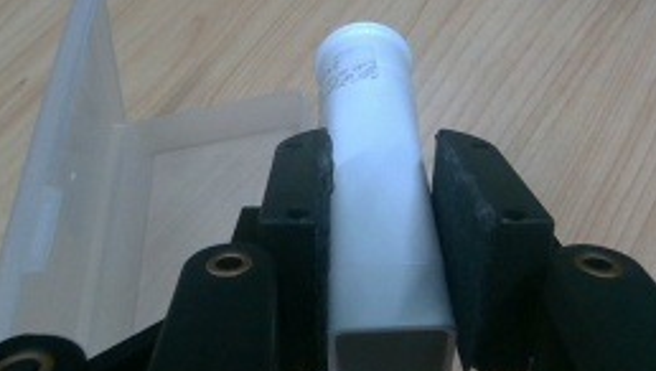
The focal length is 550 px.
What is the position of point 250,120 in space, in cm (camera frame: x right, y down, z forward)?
(-3.1, -2.6, 22.4)

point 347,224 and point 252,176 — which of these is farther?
point 252,176

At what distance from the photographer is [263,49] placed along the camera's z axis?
25.2 centimetres

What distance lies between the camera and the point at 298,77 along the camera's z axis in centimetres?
23.8

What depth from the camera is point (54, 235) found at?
0.117m

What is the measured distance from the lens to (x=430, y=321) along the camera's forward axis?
0.276 feet

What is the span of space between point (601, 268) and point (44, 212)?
107 millimetres

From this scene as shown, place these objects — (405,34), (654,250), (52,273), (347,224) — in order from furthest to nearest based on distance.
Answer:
(405,34)
(654,250)
(52,273)
(347,224)

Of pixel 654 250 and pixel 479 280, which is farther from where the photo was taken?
pixel 654 250

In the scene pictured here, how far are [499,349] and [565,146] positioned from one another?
0.446 ft

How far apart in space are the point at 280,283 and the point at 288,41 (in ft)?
0.622

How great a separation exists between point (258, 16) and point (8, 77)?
0.133 meters

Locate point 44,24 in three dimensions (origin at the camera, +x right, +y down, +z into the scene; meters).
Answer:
(-0.155, -0.089, 0.298)

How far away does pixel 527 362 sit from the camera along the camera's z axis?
0.080 meters

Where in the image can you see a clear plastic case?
(77, 174)

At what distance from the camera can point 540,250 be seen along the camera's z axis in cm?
7.3

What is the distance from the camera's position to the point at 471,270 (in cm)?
7.9

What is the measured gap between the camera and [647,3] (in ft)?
0.721

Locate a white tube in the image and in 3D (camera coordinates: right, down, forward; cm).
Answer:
(377,174), at (0.9, -0.2, 10.3)
